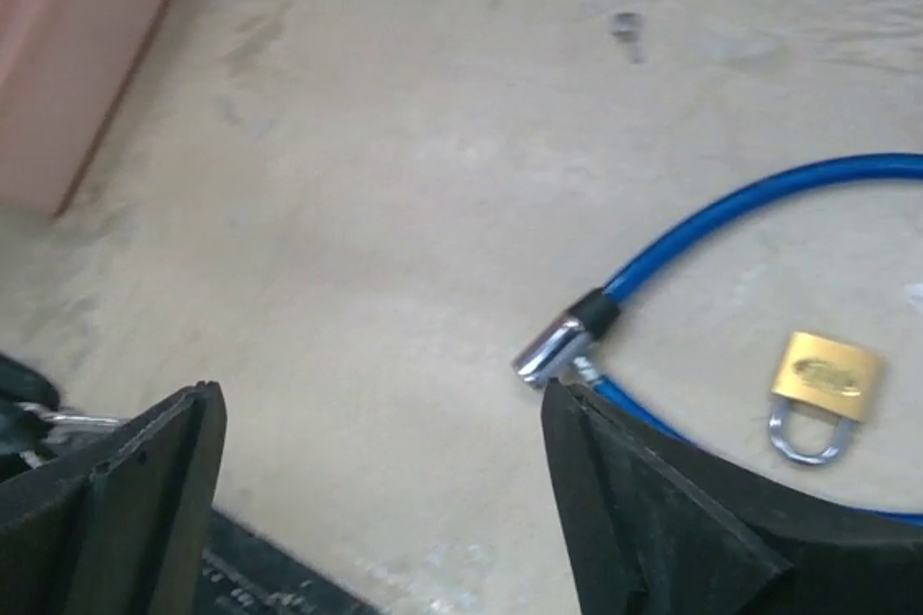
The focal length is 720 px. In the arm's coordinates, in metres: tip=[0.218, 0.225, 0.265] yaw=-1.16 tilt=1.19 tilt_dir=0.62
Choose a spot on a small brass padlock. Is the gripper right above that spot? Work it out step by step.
Small brass padlock: at (829, 371)
Spot straight below the gripper: (624, 450)
Error right in the picture ≈ 0.095 m
Error up in the picture ≈ 0.031 m
Picture right, in the arm's axes = (cos(yaw), sin(yaw)) = (cos(-1.16), sin(-1.16)) = (0.399, -0.917)
Picture up, in the arm's axes = (-sin(yaw), cos(yaw)) = (0.917, 0.399)
Move = error right * picture right + error up * picture up = 0.095 * (0.399, -0.917) + 0.031 * (0.917, 0.399) = (0.066, -0.075) m
New position = tip + move = (0.218, 0.225) + (0.066, -0.075) = (0.284, 0.150) m
Length of the move = sqrt(0.066^2 + (-0.075)^2) = 0.100 m
Lined up (within 0.02 m)? 0.100 >= 0.02, so no
